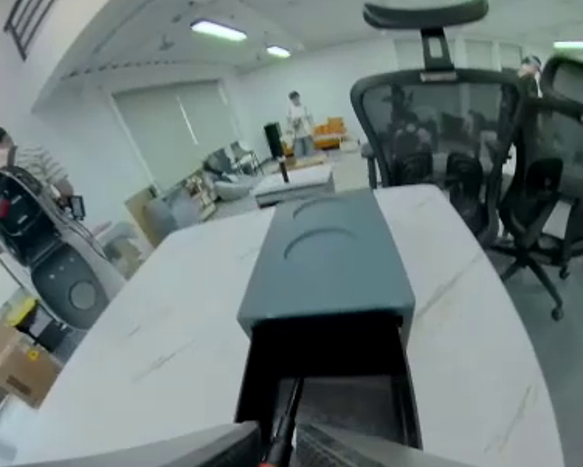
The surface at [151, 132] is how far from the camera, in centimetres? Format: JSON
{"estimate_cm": 343.4}

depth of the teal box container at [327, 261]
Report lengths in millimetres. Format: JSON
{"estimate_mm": 227}

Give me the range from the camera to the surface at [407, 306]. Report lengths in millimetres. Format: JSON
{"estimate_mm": 160}

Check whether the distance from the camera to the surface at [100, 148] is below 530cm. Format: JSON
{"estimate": true}

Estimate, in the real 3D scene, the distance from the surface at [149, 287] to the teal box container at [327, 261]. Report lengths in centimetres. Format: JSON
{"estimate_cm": 39.1}

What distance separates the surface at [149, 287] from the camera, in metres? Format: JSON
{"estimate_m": 0.426}

